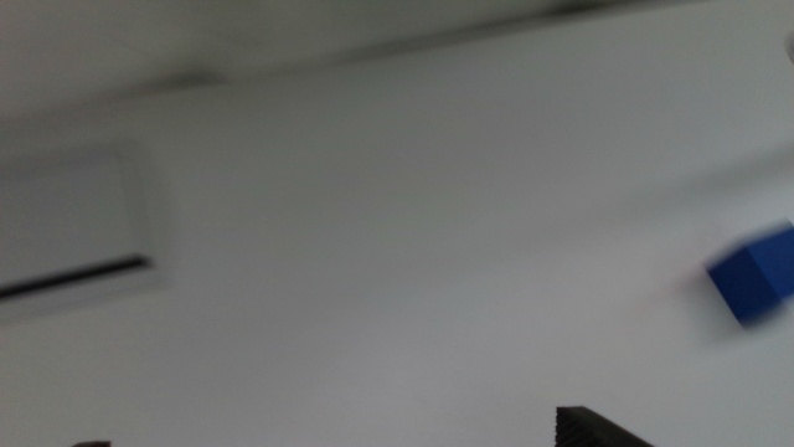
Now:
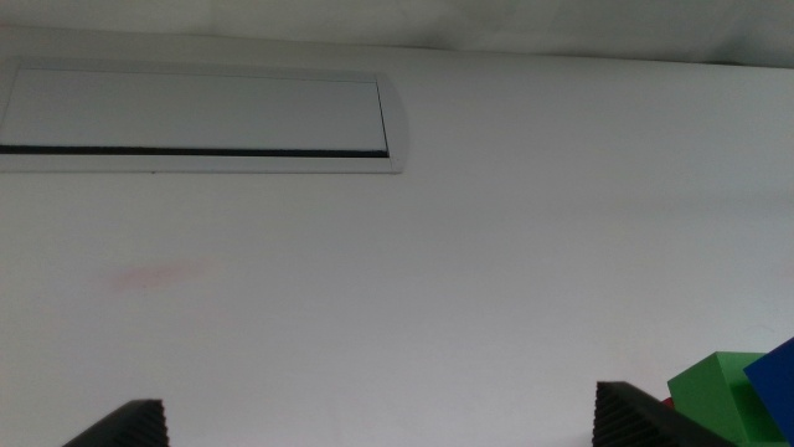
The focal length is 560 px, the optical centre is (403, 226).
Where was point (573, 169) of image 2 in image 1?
[427, 226]
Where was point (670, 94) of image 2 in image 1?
[548, 97]
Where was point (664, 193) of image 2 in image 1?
[529, 236]
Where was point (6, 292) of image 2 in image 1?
out of view
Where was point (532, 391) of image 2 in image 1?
out of view
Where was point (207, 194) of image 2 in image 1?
[24, 344]
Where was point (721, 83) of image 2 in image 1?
[613, 66]
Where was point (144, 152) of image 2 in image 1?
out of view
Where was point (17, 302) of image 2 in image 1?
out of view
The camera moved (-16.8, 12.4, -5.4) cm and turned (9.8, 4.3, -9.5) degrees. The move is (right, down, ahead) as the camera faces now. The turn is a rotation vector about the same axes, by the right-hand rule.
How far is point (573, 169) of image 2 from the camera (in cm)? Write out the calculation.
Match in image 1: (427, 226)
Lens distortion: small
Without the rotation = (427, 226) rotated by (-9.8, -4.3, 9.5) degrees = (377, 323)
Parallax in x = 377 - 573 = -196 px
Pixels from centre = 377 - 403 = -26 px
Depth = (focal length × move right - pixels from centre × move ahead) / parallax = (560 × (-16.8) - (-26) × (-5.4)) / (-196) = (-9408 - 140.4) / (-196) = -9548.4 / (-196) = 48.7 cm
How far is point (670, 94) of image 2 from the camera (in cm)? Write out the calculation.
Match in image 1: (548, 97)
Lens distortion: small
Without the rotation = (548, 97) rotated by (-9.8, -4.3, 9.5) degrees = (512, 217)
Parallax in x = 512 - 670 = -158 px
Pixels from centre = 512 - 403 = 109 px
Depth = (focal length × move right - pixels from centre × move ahead) / parallax = (560 × (-16.8) - 109 × (-5.4)) / (-158) = (-9408 - (-588.6)) / (-158) = -8819.4 / (-158) = 55.8 cm
